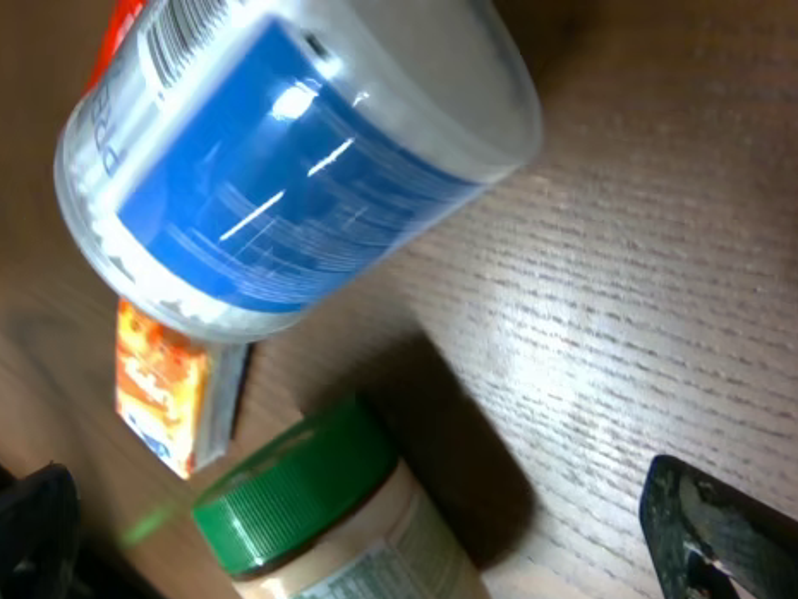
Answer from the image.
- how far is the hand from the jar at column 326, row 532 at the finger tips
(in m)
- 0.066m
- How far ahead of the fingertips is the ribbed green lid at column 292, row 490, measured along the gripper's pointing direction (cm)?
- 4.8cm
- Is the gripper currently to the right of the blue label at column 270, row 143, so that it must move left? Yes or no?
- yes
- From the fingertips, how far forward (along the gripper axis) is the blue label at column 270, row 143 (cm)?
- 2.9cm
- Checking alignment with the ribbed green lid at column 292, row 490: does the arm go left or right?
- left
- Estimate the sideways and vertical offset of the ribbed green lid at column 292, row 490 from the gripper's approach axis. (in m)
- left: 0.016m, down: 0.039m
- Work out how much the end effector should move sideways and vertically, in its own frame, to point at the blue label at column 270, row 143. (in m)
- left: 0.014m, up: 0.057m
